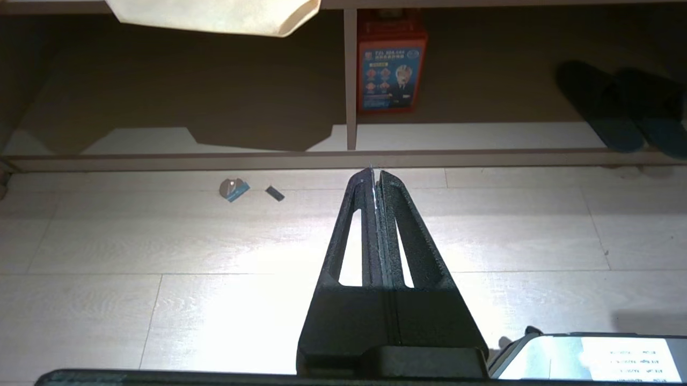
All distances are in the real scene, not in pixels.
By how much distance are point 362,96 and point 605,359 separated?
0.61 m

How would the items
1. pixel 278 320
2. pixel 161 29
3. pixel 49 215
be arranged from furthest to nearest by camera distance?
pixel 161 29
pixel 49 215
pixel 278 320

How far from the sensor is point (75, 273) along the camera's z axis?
737 millimetres

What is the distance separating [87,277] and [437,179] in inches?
31.25

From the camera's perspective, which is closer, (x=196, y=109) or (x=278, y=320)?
(x=278, y=320)

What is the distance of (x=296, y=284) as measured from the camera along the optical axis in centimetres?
70.9

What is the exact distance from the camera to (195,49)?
2.963ft

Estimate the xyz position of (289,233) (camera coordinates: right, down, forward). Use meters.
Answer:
(-0.121, 0.078, 0.763)

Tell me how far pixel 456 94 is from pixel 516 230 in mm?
343

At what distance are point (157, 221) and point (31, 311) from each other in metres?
0.29

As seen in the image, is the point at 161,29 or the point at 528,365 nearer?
the point at 528,365

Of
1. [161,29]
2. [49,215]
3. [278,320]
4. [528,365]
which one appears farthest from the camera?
[161,29]

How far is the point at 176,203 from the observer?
31.55 inches

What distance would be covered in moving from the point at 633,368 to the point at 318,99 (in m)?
0.72

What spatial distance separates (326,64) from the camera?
0.87m

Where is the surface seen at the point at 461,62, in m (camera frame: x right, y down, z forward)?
(0.294, -0.338, 0.872)

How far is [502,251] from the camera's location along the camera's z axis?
0.73 m

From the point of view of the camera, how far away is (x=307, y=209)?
0.79 m

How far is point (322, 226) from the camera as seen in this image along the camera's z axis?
30.23 inches

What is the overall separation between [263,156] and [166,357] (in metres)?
0.44

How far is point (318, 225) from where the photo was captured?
2.525 ft

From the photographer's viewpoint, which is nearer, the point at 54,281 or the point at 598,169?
the point at 54,281

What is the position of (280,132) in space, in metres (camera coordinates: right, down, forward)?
(-0.144, -0.148, 0.790)
